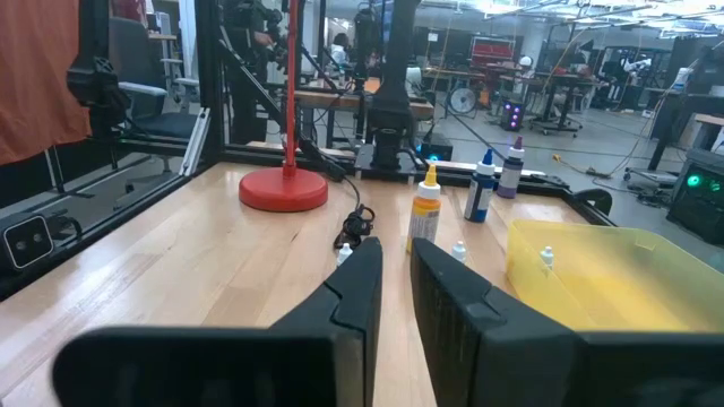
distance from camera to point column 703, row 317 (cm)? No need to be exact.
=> 39 cm
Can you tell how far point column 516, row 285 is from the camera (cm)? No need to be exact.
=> 44 cm
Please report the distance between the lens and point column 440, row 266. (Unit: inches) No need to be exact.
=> 3 in
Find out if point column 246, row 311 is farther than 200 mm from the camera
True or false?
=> true
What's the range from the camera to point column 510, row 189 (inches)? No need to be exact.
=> 28 in
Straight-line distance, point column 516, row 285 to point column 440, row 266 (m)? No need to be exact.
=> 0.40 m
